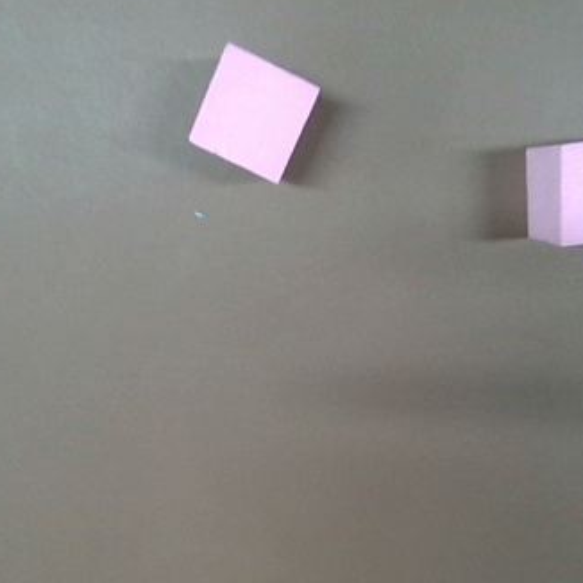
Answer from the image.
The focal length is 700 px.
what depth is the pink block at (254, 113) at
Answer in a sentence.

The pink block at (254, 113) is at a depth of 0.40 metres.

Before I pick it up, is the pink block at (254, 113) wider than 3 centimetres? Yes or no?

yes

